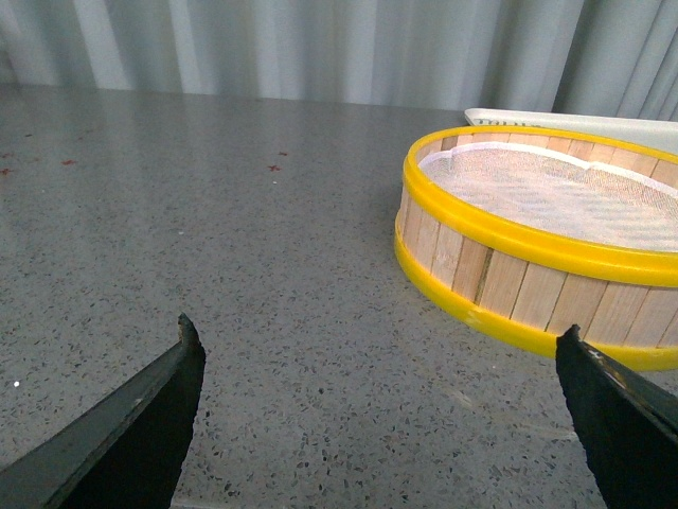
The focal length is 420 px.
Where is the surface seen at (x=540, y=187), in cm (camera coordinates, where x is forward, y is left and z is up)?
(34.4, -16.5, 6.0)

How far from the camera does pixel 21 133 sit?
0.503 m

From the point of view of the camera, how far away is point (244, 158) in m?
0.456

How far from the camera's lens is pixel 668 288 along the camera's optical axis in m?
0.186

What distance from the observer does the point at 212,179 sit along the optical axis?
1.318ft

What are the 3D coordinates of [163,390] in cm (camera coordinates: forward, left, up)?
(7.8, 3.3, -2.4)

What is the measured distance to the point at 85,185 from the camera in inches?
14.90

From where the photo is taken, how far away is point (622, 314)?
0.641 ft

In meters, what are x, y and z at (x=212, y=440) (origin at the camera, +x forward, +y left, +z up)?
(0.168, 0.051, -0.072)

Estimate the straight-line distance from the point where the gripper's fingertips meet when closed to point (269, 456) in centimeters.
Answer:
9.0

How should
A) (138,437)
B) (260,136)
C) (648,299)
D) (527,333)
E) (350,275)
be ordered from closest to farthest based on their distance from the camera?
1. (138,437)
2. (648,299)
3. (527,333)
4. (350,275)
5. (260,136)

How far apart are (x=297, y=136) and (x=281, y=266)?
0.313 metres

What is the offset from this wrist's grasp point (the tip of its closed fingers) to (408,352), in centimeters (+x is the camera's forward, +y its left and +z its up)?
(11.4, -2.6, -2.5)

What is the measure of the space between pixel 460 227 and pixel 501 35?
0.603 meters

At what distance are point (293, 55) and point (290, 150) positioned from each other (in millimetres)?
296

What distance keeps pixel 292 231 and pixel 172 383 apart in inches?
9.56

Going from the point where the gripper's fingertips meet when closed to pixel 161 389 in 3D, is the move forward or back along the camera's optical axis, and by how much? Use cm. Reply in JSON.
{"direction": "back", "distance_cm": 2.4}

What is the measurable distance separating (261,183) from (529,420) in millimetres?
300

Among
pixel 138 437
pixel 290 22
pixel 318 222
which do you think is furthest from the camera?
pixel 290 22

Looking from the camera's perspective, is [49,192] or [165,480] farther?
[49,192]

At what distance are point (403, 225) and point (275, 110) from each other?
0.459 meters

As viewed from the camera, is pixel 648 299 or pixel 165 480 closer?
pixel 165 480

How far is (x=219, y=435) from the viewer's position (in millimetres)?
170

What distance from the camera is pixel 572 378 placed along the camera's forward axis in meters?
0.093

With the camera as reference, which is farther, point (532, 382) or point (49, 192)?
point (49, 192)

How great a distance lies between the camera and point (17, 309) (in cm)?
23.1

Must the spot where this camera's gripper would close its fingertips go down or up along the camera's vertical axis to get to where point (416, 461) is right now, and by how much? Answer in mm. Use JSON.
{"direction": "down", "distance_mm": 57}
